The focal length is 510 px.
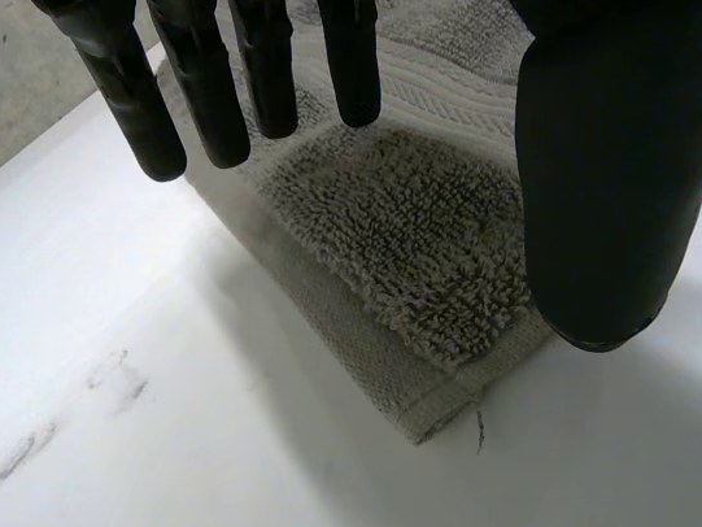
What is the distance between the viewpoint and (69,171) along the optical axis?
384 mm

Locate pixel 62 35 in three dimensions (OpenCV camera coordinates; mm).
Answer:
(-347, -275, 604)

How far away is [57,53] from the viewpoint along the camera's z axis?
1.997 ft

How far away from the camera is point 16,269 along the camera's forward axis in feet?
1.01

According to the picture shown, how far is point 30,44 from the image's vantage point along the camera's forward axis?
1.940 ft

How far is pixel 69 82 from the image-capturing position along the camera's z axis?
0.63 m

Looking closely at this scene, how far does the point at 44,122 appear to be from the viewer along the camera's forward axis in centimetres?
62.6

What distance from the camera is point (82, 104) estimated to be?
62.6cm

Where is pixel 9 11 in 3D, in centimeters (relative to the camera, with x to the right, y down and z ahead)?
(-38.9, -28.8, 57.0)

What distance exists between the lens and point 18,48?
587 millimetres

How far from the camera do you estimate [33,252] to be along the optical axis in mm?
314
